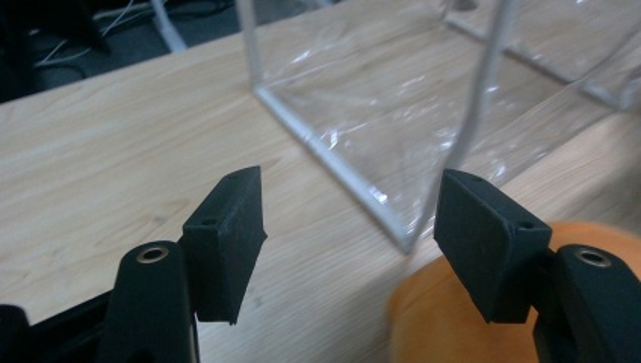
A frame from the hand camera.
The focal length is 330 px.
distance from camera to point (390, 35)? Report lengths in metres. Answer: 0.361m
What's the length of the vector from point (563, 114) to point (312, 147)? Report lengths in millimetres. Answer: 215mm
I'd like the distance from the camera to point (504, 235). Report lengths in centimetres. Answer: 7.2cm
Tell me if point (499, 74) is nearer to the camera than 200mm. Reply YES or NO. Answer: NO
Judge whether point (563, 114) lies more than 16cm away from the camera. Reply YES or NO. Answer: YES
